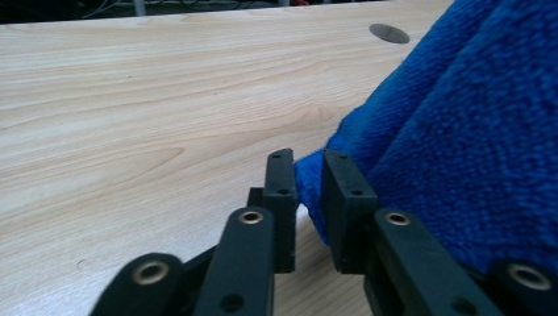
**Question:** How far off is the surface at x=246, y=80 from whoever took this picture?
**Answer:** 9.0 in

**Question:** So how far away from us is the surface at x=74, y=267 in this picture?
**Answer:** 4.7 in

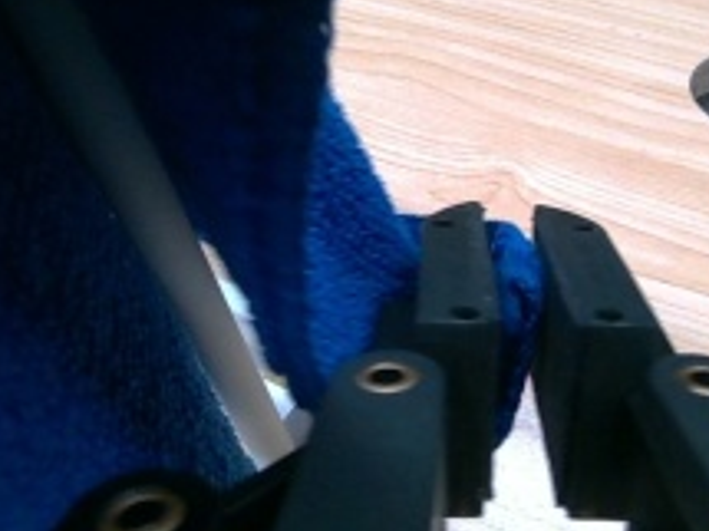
**Question:** How far off is the surface at x=680, y=380 from whoever took this picture?
**Answer:** 2.6 in

**Question:** So how far away from us is the surface at x=539, y=126 in this picture?
**Answer:** 9.2 in

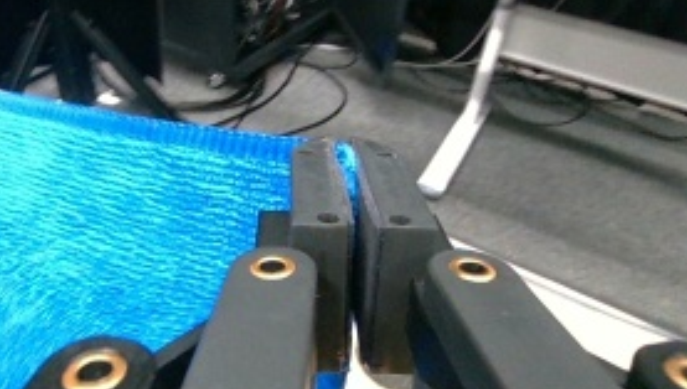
**Question:** How far off is the surface at x=378, y=97 from whoever took this picture?
**Answer:** 67.8 in

**Question:** So how far away from us is the surface at x=375, y=16 in this picture?
**Answer:** 61.5 in

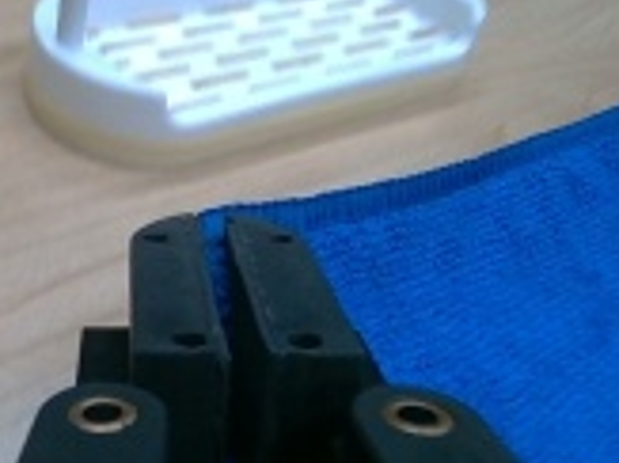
**Question:** How far off is the surface at x=529, y=225 from whoever took this picture?
**Answer:** 7.6 in

**Question:** So how far away from us is the surface at x=1, y=358 in this picture?
**Answer:** 6.5 in

